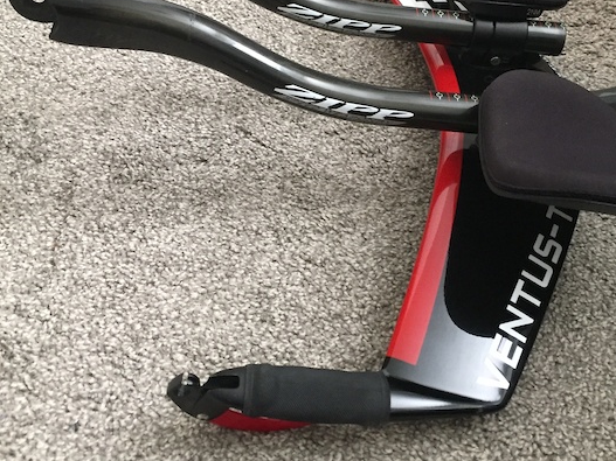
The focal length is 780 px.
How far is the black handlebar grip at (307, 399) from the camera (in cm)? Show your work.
Edges: (245, 390), (389, 401)
Actual span ≈ 6.9 cm
Span in pixels = √((389 - 245)² + (401 - 390)²) = 144 px
Distance from the camera = focal length · actual span / span in pixels = 780 · 6.9 / 144 = 37.4 cm
